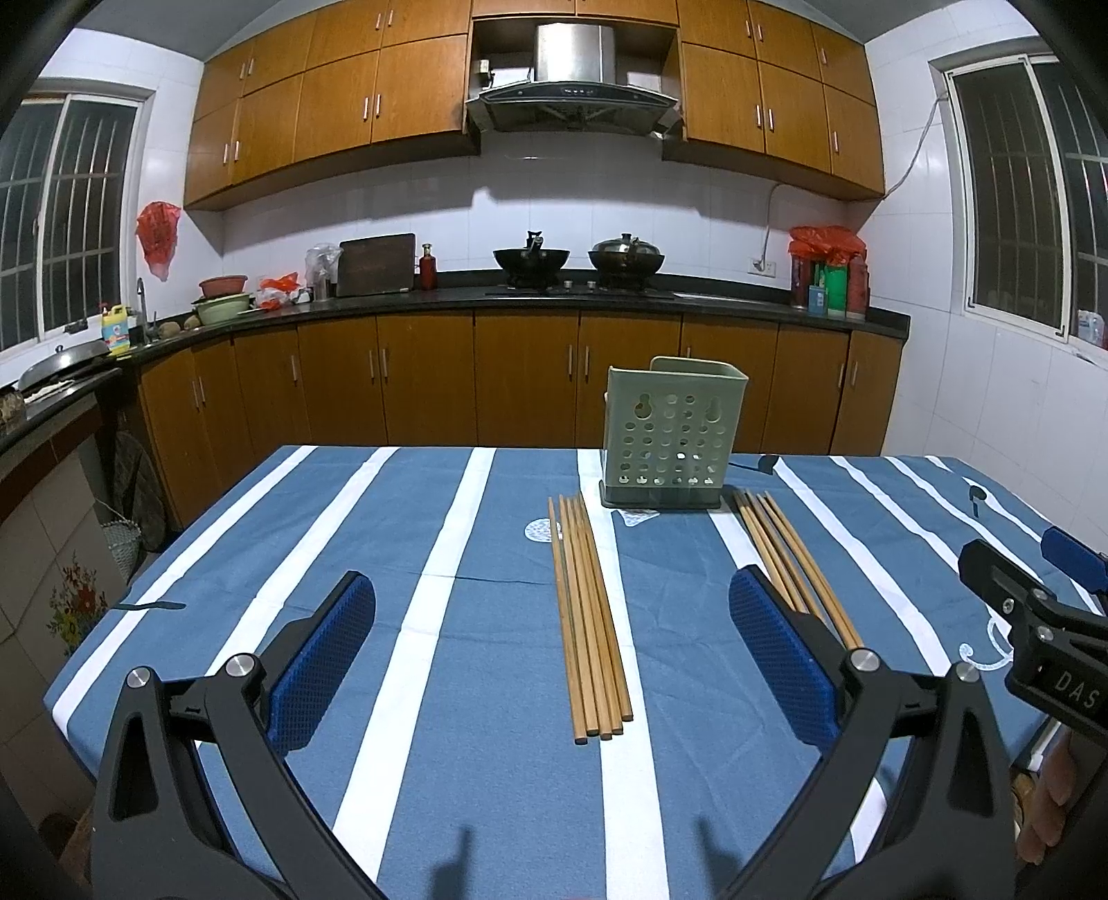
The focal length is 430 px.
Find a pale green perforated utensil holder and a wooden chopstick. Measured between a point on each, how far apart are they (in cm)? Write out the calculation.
Pale green perforated utensil holder: pixel (671, 420), depth ~ 38.7 cm
Wooden chopstick: pixel (579, 620), depth ~ 28.3 cm
Offset in the image plane ~ 17.3 cm
Depth offset = 38.7 - 28.3 = 10.4 cm
Distance = sqrt(offset in the image plane**2 + depth offset**2) = sqrt(17.3**2 + 10.4**2) = 20.2 cm
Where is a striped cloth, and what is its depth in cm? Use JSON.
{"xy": [444, 767], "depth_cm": 17.3}
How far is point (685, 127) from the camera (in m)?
1.334
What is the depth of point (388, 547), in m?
0.350
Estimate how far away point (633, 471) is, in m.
0.413
